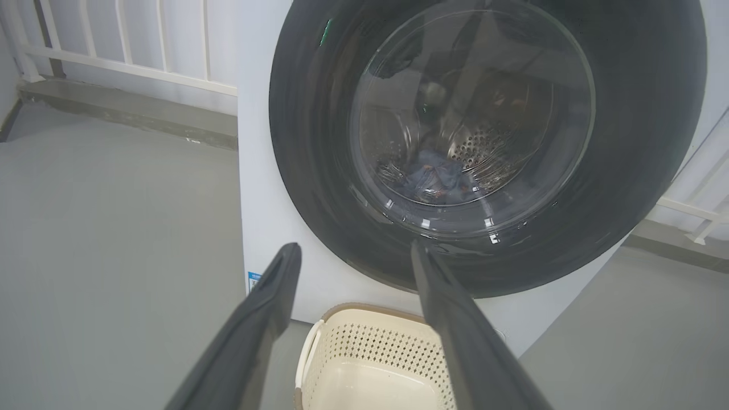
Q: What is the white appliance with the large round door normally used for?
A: Washing clothes
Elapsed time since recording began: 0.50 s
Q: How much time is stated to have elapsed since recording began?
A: The stated elapsed time is 0.50 s.
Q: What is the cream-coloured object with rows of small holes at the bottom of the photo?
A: A plastic basket
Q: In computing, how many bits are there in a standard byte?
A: Eight bits
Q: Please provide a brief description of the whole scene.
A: A white front-loading washing machine with a large, dark-rimmed round door stands on a grey floor, with white railings behind it. A cream-coloured perforated basket sits in front of the machine, and two dark gripper fingers extend into view from the bottom of the photo.
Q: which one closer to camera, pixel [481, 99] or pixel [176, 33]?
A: pixel [481, 99]
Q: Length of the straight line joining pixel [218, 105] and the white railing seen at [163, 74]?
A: 8.3 inches
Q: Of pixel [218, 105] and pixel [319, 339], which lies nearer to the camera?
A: pixel [319, 339]
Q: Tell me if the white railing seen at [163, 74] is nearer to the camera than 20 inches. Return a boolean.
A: false
